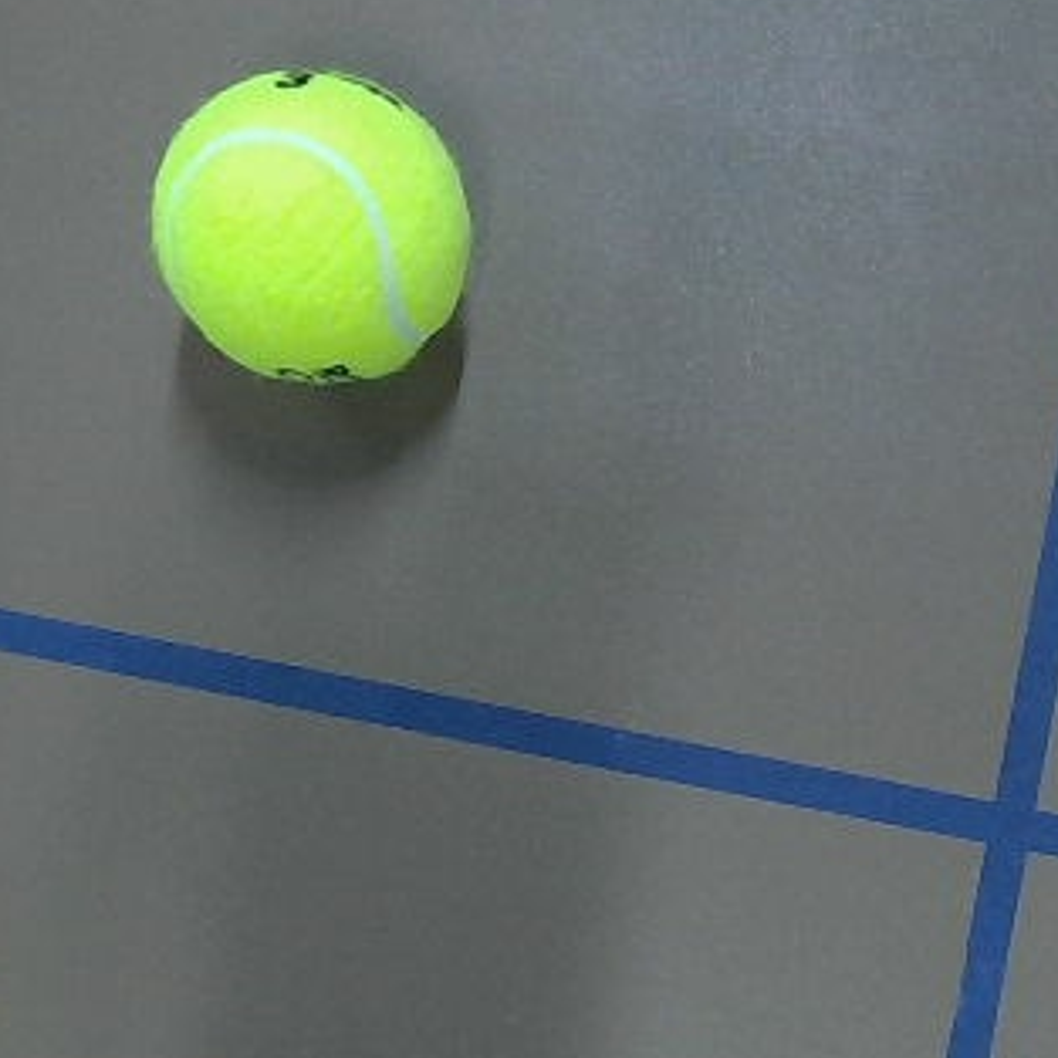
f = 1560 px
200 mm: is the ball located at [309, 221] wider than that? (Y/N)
N

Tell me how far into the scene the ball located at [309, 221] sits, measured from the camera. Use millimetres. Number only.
322

